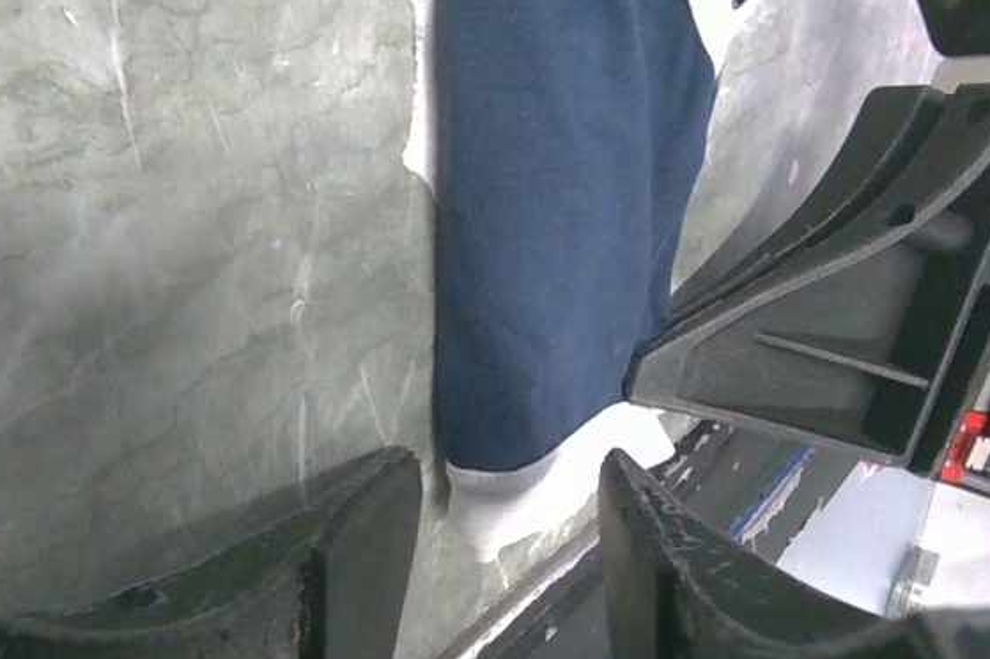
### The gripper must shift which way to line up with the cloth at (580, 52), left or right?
In the photo, the cloth at (580, 52) is found to the right of the gripper.

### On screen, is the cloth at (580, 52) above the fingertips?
Yes.

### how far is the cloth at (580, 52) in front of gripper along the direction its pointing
Projected onto the approach axis, the distance from the fingertips to the cloth at (580, 52) comes to 55 mm.

